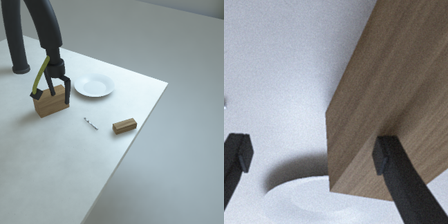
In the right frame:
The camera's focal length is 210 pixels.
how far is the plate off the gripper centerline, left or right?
right 0.5 in
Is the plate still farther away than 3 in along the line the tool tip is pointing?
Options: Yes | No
Yes
